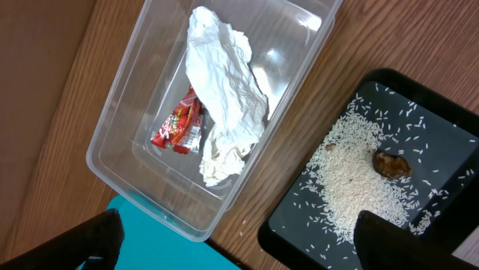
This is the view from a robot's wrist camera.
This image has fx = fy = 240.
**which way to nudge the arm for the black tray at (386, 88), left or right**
right

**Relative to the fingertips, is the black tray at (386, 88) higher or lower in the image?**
higher

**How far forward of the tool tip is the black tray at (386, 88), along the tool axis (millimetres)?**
225

